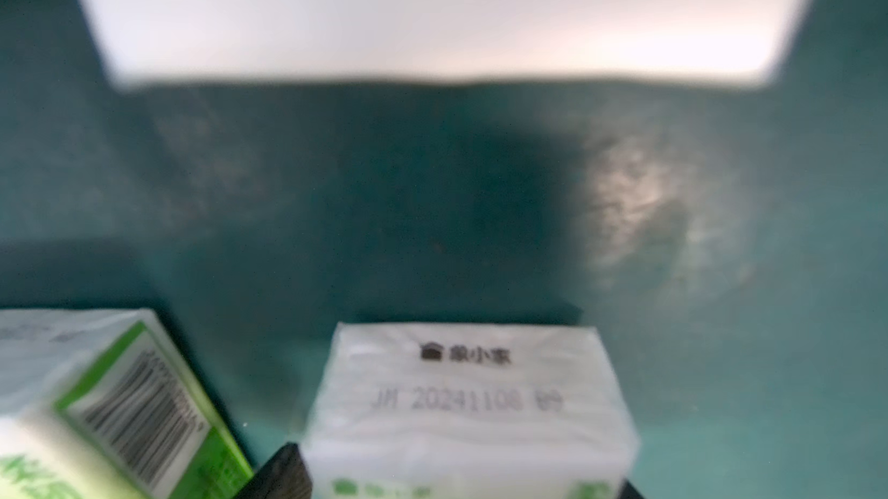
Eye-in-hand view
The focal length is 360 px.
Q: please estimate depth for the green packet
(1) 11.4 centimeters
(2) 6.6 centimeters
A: (2)
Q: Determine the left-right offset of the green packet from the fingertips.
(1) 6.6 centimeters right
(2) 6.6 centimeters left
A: (2)
